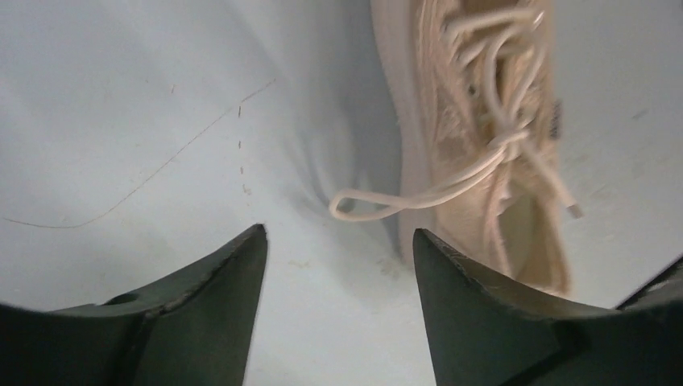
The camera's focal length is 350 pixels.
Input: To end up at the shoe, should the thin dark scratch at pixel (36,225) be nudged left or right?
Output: right
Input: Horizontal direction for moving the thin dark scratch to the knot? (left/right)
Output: right
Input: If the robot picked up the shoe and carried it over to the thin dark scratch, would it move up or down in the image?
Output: down
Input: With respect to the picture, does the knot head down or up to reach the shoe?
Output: up
